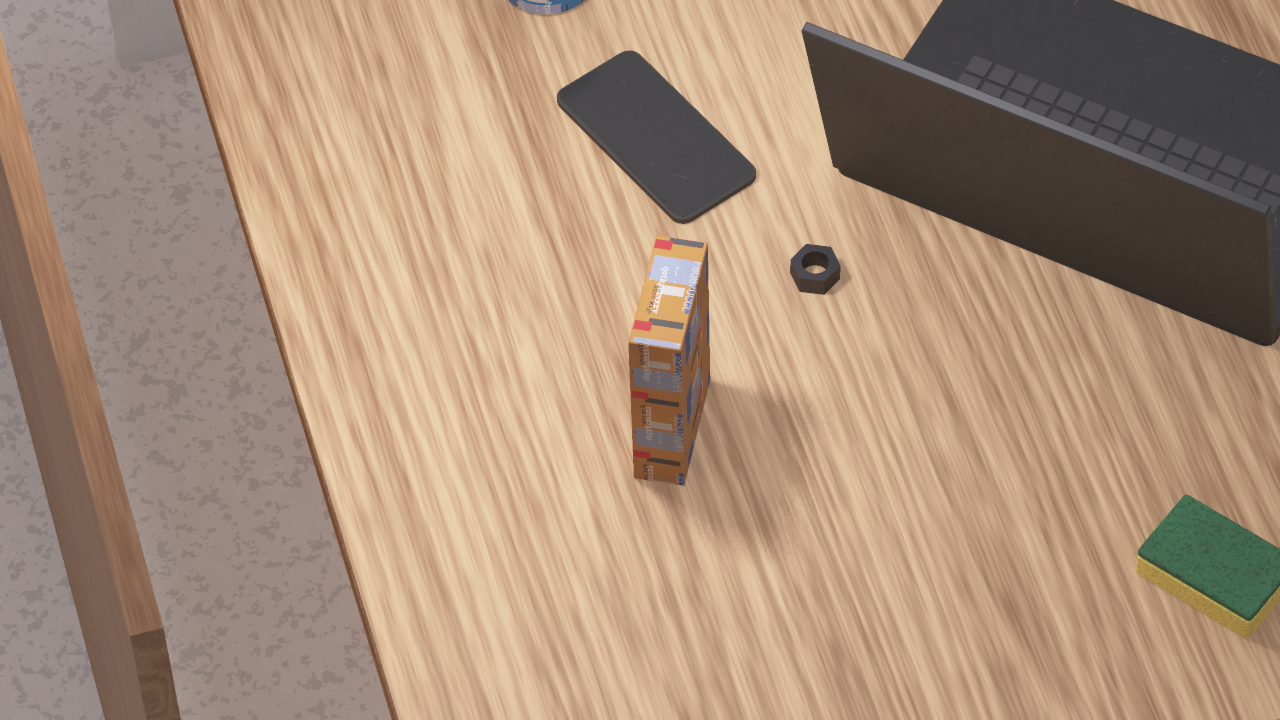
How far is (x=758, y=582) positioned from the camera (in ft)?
10.80

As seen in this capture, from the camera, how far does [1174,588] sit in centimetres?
326.7

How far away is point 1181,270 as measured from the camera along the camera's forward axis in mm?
3351

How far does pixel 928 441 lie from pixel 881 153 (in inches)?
8.78

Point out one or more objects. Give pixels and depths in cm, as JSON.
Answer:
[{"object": "box", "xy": [670, 360], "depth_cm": 322.1}, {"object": "phone", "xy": [656, 136], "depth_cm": 352.1}]

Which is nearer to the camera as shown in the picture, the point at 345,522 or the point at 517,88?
the point at 345,522

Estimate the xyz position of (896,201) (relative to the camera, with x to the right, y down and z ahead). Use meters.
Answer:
(0.191, -0.118, 3.489)

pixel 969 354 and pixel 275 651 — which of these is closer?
pixel 969 354

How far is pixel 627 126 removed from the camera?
3527mm

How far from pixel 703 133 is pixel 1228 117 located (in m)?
0.39

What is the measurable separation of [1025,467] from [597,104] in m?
0.45

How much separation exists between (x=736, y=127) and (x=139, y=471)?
839 mm

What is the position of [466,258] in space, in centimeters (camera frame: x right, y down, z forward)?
(-12.8, -7.5, 346.7)

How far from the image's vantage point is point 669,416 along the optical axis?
3275 millimetres

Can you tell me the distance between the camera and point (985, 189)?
339.5 centimetres

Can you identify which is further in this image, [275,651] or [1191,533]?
[275,651]

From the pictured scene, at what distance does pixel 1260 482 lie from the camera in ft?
10.93

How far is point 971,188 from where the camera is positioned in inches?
134.10
